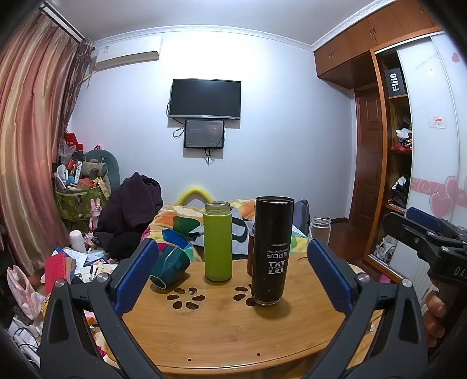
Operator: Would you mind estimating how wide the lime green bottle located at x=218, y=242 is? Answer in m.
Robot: Probably around 0.060 m.
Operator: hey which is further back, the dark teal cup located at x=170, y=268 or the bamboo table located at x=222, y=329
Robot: Probably the dark teal cup.
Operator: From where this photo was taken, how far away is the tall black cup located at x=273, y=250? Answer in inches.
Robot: 10.3 in, roughly.
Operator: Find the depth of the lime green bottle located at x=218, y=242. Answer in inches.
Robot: Looks like 14.2 in.
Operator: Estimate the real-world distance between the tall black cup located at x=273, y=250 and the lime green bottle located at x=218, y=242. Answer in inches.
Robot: It comes to 5.4 in.
